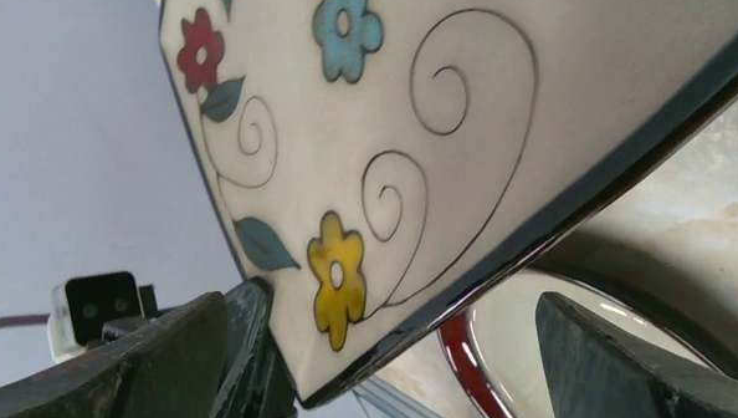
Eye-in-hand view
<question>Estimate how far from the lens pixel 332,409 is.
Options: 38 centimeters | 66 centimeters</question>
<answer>66 centimeters</answer>
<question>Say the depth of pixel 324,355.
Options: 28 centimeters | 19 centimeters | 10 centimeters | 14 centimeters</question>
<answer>19 centimeters</answer>
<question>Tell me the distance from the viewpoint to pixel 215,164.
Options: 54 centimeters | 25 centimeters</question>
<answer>25 centimeters</answer>
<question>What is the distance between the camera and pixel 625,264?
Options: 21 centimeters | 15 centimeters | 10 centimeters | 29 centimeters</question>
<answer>21 centimeters</answer>
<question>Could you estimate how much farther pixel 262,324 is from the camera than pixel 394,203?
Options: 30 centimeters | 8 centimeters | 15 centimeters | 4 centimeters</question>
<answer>8 centimeters</answer>
